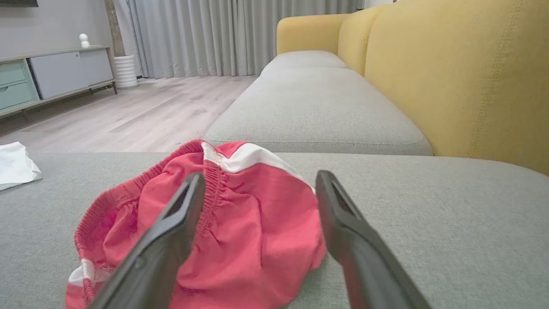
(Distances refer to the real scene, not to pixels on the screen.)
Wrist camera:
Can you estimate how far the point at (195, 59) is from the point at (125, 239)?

~3.89 m

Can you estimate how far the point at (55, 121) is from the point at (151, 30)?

~2.15 m

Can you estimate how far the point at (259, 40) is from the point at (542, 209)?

~3.61 m

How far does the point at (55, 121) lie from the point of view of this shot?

~2.00 m

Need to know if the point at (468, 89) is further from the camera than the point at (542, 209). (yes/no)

Yes

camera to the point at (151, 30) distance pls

~3.61 m

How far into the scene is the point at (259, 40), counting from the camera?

~3.56 m

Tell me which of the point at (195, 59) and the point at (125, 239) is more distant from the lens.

The point at (195, 59)

